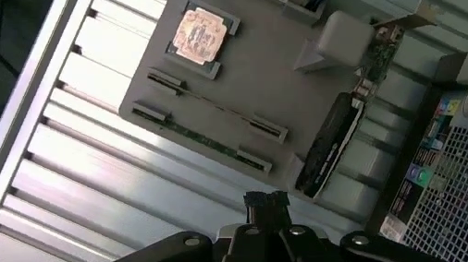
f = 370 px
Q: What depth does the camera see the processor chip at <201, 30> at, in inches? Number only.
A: 14
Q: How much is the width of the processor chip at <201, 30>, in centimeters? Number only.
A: 4
